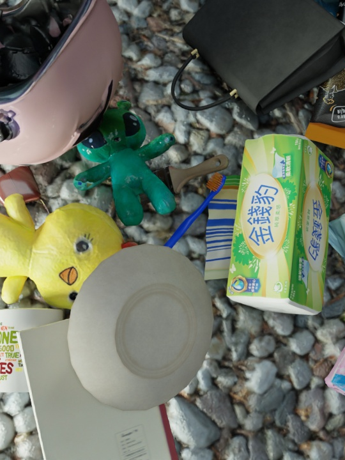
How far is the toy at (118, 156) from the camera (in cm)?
70.8
